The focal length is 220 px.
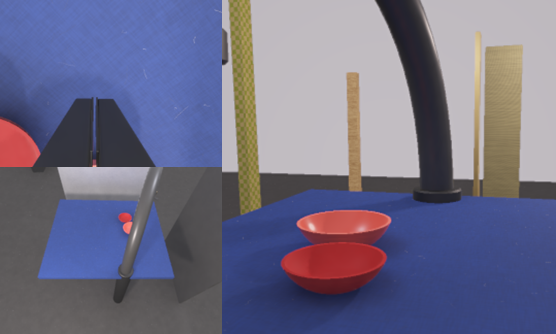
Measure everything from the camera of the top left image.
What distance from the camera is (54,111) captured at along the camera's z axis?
207 mm

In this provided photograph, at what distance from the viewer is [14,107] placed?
0.660ft

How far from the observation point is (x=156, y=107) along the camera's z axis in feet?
0.71

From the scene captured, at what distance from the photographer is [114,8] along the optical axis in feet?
0.56

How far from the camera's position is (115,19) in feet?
0.57

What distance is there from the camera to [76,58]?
0.610 feet

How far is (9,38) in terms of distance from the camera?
0.17 metres

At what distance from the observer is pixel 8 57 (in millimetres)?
179
